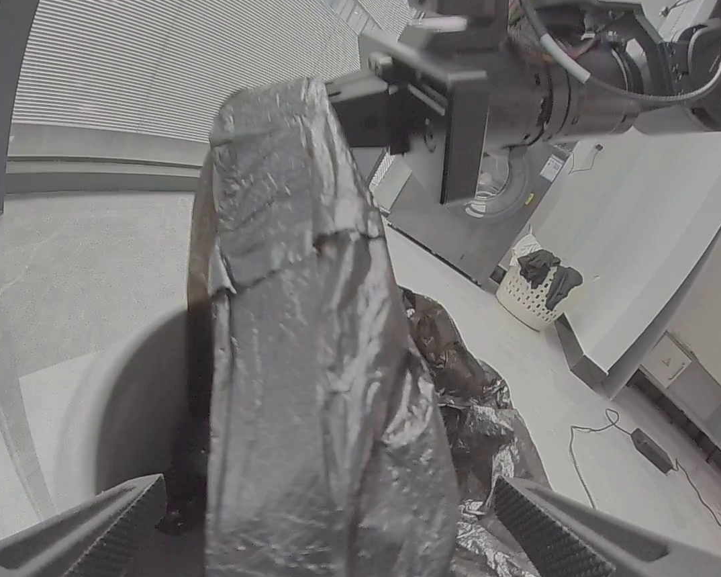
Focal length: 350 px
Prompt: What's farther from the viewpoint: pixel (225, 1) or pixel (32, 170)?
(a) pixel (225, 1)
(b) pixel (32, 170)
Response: (a)

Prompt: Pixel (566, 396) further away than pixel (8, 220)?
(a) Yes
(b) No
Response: (a)

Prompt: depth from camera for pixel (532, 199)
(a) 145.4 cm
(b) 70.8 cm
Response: (a)

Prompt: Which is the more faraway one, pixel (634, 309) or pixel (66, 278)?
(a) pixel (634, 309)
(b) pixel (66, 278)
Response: (a)

